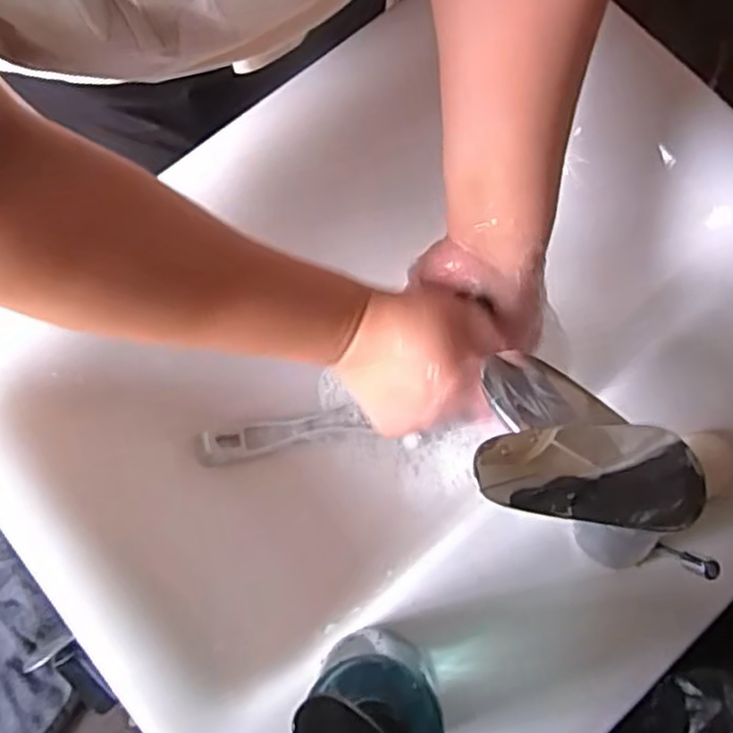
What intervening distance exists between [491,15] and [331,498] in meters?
0.350

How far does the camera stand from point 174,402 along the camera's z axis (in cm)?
52.0

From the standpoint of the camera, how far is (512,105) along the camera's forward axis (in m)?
0.360

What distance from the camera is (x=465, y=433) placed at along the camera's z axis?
0.553m

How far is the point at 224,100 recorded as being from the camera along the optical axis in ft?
1.758

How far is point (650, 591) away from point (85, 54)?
16.00 inches

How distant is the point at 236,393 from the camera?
0.545 meters

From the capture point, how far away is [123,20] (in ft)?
0.867

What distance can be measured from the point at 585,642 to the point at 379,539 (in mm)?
160

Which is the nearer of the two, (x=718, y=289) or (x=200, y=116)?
(x=718, y=289)

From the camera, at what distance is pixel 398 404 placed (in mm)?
424

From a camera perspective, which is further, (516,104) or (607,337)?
(607,337)

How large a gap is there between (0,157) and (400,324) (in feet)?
0.712

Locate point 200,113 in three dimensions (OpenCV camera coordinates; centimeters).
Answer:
(-12.8, -19.9, 53.7)

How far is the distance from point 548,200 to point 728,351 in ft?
0.552

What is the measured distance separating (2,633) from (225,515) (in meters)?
0.171

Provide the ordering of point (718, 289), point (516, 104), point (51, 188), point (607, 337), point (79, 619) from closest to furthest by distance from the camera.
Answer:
1. point (51, 188)
2. point (516, 104)
3. point (79, 619)
4. point (718, 289)
5. point (607, 337)

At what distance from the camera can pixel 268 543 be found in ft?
1.648

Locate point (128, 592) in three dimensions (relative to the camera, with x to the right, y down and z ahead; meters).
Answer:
(-0.141, 0.132, 0.436)

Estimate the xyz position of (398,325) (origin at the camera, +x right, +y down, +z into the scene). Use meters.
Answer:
(0.019, -0.025, 0.408)

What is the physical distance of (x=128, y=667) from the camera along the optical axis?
41.9 cm

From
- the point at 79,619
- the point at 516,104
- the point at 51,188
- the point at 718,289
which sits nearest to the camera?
the point at 51,188

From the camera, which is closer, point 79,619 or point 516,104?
point 516,104
